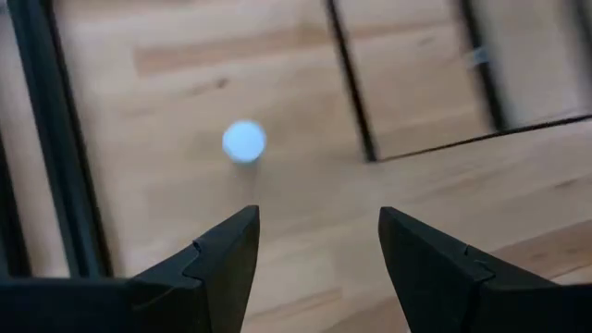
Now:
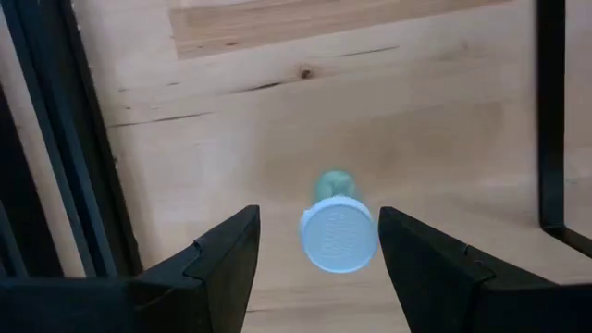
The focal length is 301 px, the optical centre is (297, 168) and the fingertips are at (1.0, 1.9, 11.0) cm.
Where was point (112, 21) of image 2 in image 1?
[90, 54]
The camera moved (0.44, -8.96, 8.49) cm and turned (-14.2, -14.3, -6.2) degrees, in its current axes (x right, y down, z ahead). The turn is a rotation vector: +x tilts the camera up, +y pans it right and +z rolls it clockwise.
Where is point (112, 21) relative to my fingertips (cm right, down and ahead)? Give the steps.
Match in image 1: (90, 54)
Lens distortion: small
Corrected for the turn = (90, 54) rotated by (14.2, 14.3, 6.2) degrees = (184, -39)
Parallax in x = 184 - 112 = 72 px
Pixels from centre = 184 - 297 = -113 px
Depth = (focal length · move right - pixels from centre · move ahead) / parallax = (301 · 0.44 - (-113) · 8.49) / 72 = (132.44 - (-959.37)) / 72 = 1091.81 / 72 = 15.2 cm
Right of the camera ≈ -9.5 cm
Down from the camera ≈ -7.5 cm
From the fingertips = (right, down, depth) - fingertips = (-9.5, -7.5, 15.2) - (1.0, 1.9, 11.0) = (-10.5, -9.4, 4.2) cm
If I closed now, would that point be between the fingertips? no
